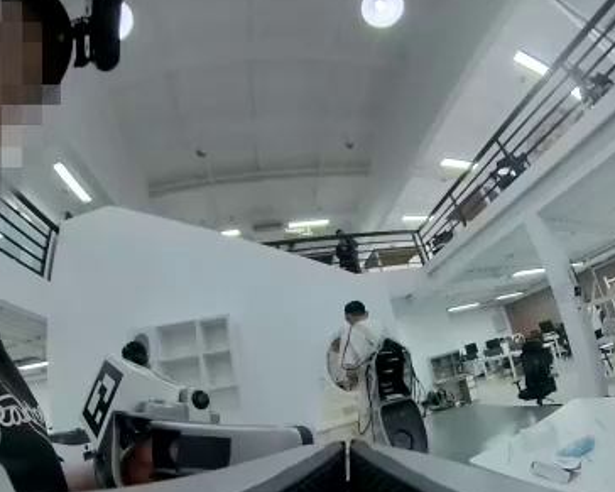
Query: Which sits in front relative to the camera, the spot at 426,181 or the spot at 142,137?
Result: The spot at 142,137, I think.
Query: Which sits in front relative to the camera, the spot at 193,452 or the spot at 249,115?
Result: The spot at 193,452, I think.
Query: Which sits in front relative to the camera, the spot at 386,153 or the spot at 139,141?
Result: The spot at 139,141, I think.
